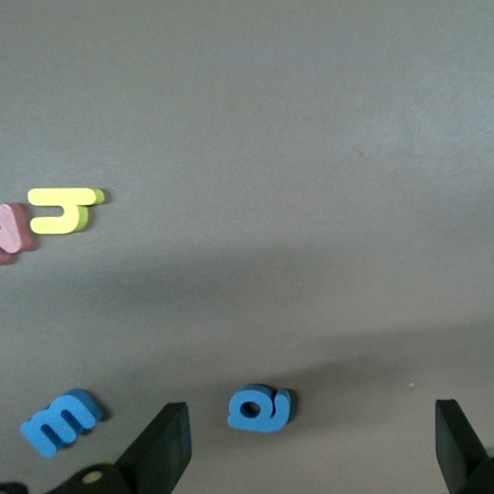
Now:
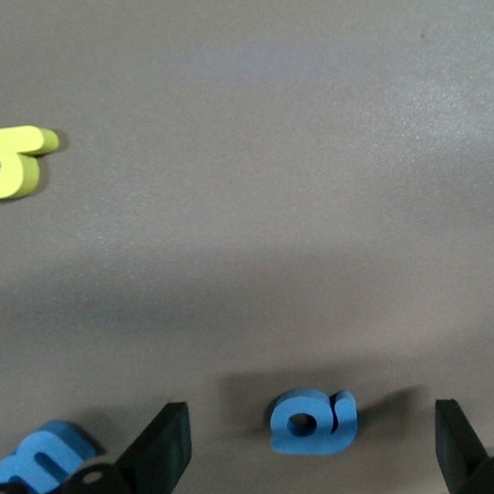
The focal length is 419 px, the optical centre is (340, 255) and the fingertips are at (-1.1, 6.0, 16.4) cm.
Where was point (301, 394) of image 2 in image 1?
[252, 388]
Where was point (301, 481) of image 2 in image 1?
[247, 450]
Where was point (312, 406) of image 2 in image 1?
[258, 397]
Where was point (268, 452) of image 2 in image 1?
[225, 426]
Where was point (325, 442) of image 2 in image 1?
[265, 423]
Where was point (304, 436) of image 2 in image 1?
[251, 417]
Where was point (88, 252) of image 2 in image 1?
[117, 263]
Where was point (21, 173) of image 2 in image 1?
[77, 217]
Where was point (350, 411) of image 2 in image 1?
[284, 404]
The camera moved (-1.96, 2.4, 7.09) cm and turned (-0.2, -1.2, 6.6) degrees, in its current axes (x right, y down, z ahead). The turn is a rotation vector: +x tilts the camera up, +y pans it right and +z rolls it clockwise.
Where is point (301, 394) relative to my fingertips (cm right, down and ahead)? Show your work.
In image 1: (252, 388)
Lens distortion: small
With the camera's turn undone = (252, 388) rotated by (0.2, 1.2, -6.6) degrees = (277, 395)
Disparity in x = 277 - 301 = -24 px
Pixels from centre = 277 - 340 = -63 px
Depth = (focal length · move right - pixels from centre · move ahead) / disparity = (419 · (-1.96) - (-63) · 7.09) / (-24) = (-821.24 - (-446.67)) / (-24) = -374.57 / (-24) = 15.6 cm
Right of the camera = (x - centre x) · depth / focal length = (301 - 340) · 15.6 / 419 = -1.5 cm
Down from the camera = (y - centre y) · depth / focal length = (394 - 255) · 15.6 / 419 = 5.2 cm
From the fingertips = (right, down, depth) - fingertips = (-1.5, 5.2, 15.6) - (-1.1, 6.0, 16.4) = (-0.4, -0.8, -0.8) cm
Between the fingers? yes
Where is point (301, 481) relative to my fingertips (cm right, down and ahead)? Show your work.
In image 1: (247, 450)
Lens distortion: small
With the camera's turn undone = (247, 450) rotated by (0.2, 1.2, -6.6) degrees = (279, 456)
Disparity in y = 456 - 481 = -25 px
Pixels from centre = 456 - 255 = 201 px
Depth = (focal length · move down - pixels from centre · move ahead) / disparity = (419 · 2.4 - 201 · 7.09) / (-25) = (1005.6 - 1425.09) / (-25) = -419.49 / (-25) = 16.8 cm
Right of the camera = (x - centre x) · depth / focal length = (301 - 340) · 16.8 / 419 = -1.6 cm
Down from the camera = (y - centre y) · depth / focal length = (481 - 255) · 16.8 / 419 = 9.1 cm
From the fingertips = (right, down, depth) - fingertips = (-1.6, 9.1, 16.8) - (-1.1, 6.0, 16.4) = (-0.5, 3.1, 0.4) cm
Between the fingers? no
